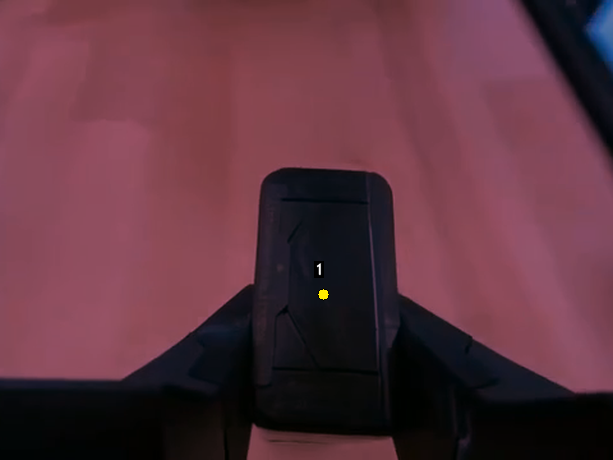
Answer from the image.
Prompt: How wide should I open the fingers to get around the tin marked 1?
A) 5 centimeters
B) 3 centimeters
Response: B

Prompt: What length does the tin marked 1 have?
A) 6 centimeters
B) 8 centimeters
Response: A

